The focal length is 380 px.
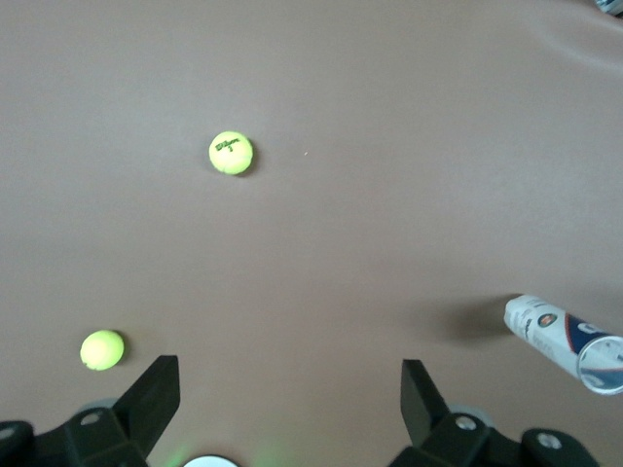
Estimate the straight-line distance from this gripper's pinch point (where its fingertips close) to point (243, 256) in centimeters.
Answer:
52.3

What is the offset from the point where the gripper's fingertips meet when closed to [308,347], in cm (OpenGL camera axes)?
(-0.1, -14.0, -52.7)

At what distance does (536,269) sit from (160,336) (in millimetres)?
693

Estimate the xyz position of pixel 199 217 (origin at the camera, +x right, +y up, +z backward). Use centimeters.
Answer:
(-20.4, 3.6, -66.7)

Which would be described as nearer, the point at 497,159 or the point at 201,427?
the point at 497,159

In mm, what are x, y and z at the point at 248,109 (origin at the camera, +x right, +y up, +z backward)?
(-112, 219, -643)

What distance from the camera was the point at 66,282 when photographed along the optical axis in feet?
2.25

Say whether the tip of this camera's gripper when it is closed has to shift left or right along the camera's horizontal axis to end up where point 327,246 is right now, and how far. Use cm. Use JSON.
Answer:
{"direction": "right", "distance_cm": 3.3}

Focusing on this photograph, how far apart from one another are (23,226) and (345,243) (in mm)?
580

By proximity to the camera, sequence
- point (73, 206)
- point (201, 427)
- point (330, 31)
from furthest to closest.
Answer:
point (201, 427) → point (73, 206) → point (330, 31)

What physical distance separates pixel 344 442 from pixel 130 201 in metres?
0.59

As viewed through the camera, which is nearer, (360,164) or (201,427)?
(360,164)

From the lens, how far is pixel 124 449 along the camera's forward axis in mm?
86

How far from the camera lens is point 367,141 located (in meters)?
0.65

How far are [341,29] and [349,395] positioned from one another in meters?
0.65

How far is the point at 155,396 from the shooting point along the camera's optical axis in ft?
0.42

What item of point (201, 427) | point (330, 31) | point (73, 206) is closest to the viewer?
point (330, 31)

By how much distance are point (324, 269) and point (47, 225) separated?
19.94 inches

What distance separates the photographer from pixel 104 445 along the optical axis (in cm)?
9.2

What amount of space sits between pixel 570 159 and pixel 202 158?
63.3cm

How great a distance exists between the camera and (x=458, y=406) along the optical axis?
2.292 feet

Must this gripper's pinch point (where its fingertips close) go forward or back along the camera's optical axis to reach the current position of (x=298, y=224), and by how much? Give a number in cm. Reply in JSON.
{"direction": "forward", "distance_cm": 50.1}

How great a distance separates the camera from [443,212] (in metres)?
0.66

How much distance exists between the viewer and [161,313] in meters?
0.69

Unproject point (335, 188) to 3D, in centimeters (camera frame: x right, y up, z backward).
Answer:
(3.6, 8.6, -65.6)

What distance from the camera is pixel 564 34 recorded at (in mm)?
617
